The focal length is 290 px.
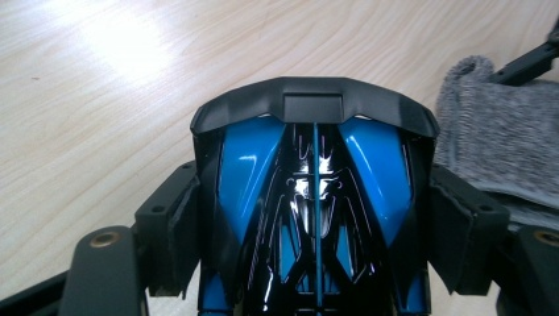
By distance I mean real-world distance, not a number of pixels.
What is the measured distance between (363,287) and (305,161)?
0.118 feet

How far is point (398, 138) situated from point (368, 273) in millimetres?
36

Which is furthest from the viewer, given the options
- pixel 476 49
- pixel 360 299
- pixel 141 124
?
pixel 476 49

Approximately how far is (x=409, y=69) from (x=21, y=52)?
0.958 ft

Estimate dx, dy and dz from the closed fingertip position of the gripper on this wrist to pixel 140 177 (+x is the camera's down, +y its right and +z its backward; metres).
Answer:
(0.005, -0.090, -0.050)

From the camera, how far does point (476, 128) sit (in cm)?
17.5

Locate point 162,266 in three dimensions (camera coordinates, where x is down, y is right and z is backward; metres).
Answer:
(0.025, -0.027, -0.065)

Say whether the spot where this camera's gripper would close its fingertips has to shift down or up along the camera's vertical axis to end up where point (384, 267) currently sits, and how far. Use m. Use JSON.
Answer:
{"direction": "down", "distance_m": 0.022}

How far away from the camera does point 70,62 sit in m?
0.203

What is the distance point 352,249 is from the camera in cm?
7.4

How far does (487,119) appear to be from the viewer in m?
0.175

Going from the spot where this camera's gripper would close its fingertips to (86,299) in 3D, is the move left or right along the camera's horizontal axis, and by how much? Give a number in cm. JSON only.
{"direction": "left", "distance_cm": 4.2}

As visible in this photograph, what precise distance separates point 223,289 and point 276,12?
246 millimetres

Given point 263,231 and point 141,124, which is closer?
point 263,231

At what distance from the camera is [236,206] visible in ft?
0.244

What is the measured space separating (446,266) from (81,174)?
0.586 feet

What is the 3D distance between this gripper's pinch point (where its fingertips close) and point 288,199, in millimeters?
38

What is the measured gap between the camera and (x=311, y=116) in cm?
7.3

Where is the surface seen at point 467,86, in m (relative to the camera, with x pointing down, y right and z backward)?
(-0.047, 0.125, -0.187)

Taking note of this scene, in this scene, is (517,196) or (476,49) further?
(476,49)

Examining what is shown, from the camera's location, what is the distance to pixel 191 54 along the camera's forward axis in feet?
0.716

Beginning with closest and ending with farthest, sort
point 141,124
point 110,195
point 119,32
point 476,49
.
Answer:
point 110,195 → point 141,124 → point 119,32 → point 476,49

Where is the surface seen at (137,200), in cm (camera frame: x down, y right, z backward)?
(2.4, -7.7, -15.5)

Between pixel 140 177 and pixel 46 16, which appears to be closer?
pixel 140 177

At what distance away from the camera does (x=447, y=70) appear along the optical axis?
0.233 meters

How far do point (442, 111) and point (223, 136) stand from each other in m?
0.181

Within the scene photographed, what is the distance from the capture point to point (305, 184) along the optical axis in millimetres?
76
